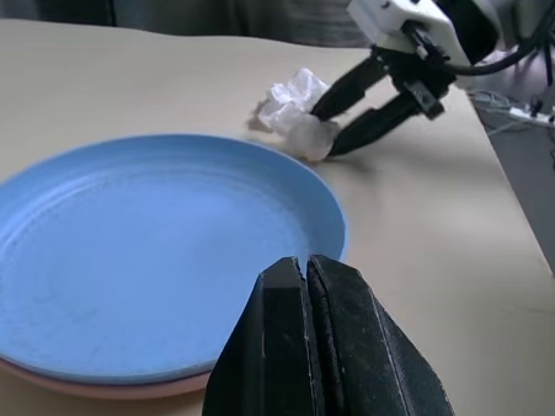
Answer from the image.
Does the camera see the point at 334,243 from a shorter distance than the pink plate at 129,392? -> Nope.
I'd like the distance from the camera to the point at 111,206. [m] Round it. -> 0.30
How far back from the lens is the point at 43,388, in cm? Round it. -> 20
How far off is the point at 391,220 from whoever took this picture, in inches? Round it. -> 12
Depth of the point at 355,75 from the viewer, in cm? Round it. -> 37
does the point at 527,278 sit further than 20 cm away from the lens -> Yep.
